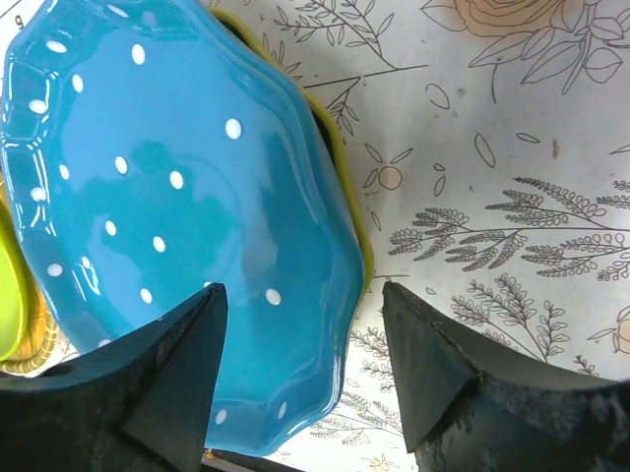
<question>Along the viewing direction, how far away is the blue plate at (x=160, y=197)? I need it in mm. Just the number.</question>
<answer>181</answer>
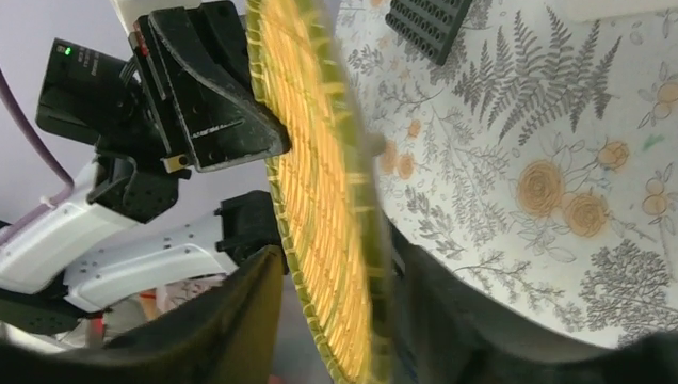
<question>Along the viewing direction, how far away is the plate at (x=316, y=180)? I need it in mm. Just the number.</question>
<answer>217</answer>
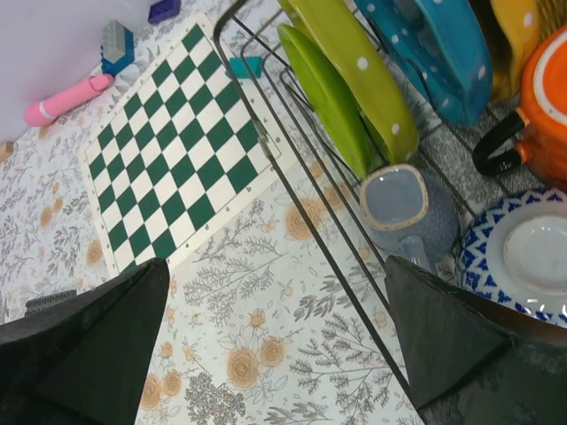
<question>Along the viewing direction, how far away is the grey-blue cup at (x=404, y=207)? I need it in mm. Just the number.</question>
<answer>242</answer>
